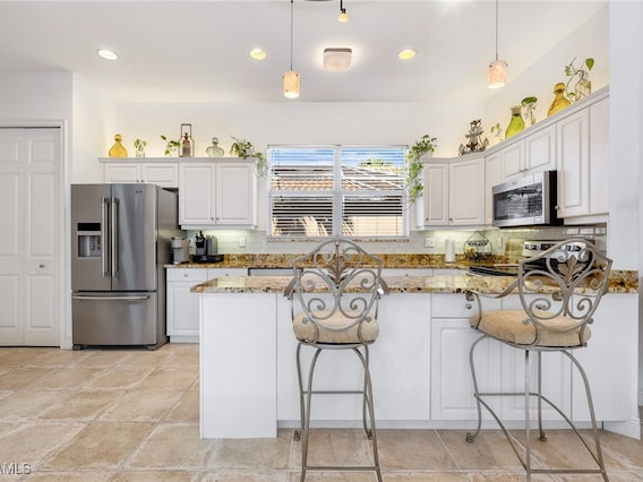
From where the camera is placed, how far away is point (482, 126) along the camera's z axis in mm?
4527

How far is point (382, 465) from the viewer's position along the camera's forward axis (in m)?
1.75

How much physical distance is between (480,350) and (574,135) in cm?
179

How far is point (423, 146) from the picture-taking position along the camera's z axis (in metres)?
4.32

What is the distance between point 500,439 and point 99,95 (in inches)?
202

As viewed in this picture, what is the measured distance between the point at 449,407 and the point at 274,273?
244cm

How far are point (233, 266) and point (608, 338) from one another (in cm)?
324

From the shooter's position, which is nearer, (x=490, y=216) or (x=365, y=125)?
(x=490, y=216)

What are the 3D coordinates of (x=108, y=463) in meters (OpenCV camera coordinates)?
(-1.10, 1.14, 1.76)

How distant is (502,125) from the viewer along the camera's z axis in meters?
4.12

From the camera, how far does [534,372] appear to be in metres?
2.01

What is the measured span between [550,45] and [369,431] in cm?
360

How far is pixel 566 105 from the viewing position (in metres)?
2.82

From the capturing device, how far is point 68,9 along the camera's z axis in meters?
2.64

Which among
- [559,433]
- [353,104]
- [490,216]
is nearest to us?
[559,433]

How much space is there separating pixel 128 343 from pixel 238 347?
233cm

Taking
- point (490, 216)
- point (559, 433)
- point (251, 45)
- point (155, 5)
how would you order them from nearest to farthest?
point (559, 433) → point (155, 5) → point (251, 45) → point (490, 216)

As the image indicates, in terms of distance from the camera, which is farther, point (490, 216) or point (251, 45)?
point (490, 216)

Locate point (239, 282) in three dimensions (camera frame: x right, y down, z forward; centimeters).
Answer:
(-50, 25, 208)

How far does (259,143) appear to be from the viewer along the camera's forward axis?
14.8 feet

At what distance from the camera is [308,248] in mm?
4513

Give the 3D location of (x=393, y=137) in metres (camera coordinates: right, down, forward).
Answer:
(0.93, -1.35, 4.54)
